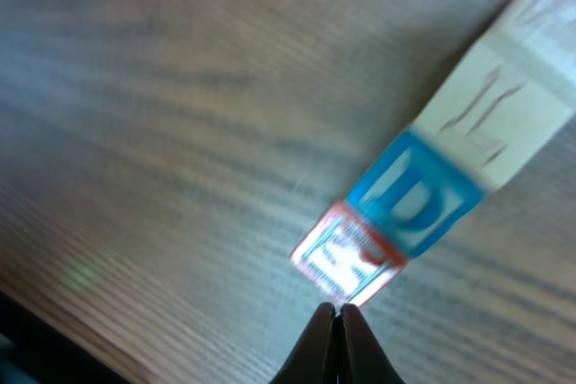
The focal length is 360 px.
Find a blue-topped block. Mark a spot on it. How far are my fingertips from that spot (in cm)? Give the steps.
Where the fingertips would meet: pixel (335, 324), depth ≈ 9.5 cm
Blue-topped block: pixel (412, 194), depth ≈ 10.3 cm
Ahead = object depth - fingertip depth = 10.3 - 9.5 = 0.8 cm
Right of the fingertips ≈ 2.3 cm
Down from the fingertips ≈ -3.5 cm
Total distance = sqrt(ahead^2 + right^2 + down^2) = sqrt(0.8^2 + 2.3^2 + (-3.5)^2) = 4.3 cm
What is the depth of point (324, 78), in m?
0.13
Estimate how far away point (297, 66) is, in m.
0.13
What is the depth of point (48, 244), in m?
0.20
